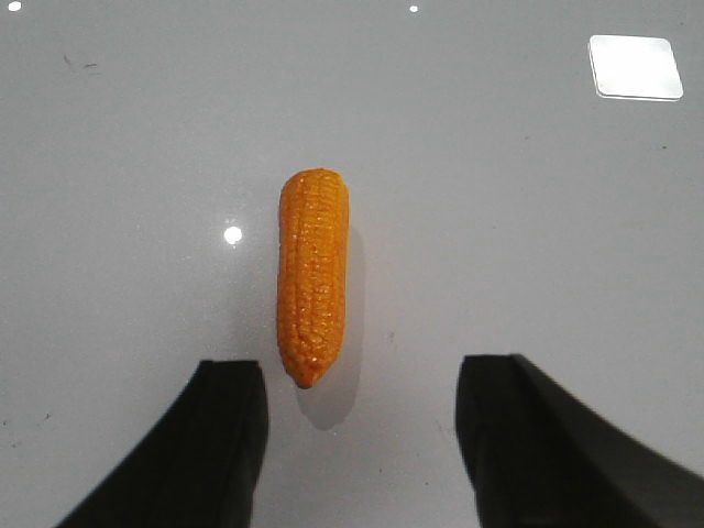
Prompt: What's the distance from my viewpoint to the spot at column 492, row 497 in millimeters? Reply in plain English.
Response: The z-distance from the camera to the spot at column 492, row 497 is 89 millimetres.

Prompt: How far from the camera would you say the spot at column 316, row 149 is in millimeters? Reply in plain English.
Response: Looking through the camera, the spot at column 316, row 149 is about 403 millimetres away.

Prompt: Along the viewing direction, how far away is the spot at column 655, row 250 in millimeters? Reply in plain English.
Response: The depth at the spot at column 655, row 250 is 363 millimetres.

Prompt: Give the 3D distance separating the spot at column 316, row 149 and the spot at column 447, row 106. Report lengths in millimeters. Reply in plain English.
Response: Measured in 3D, the distance from the spot at column 316, row 149 to the spot at column 447, row 106 is 110 millimetres.

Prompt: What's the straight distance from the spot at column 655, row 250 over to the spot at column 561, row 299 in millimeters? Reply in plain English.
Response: The estimated distance from the spot at column 561, row 299 to the spot at column 655, row 250 is 77 millimetres.

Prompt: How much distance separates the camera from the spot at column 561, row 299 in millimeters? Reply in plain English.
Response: The spot at column 561, row 299 lies at roughly 345 millimetres from the camera.

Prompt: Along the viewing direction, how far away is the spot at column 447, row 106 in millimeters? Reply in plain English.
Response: Along the camera's viewing axis, the spot at column 447, row 106 is 425 millimetres out.

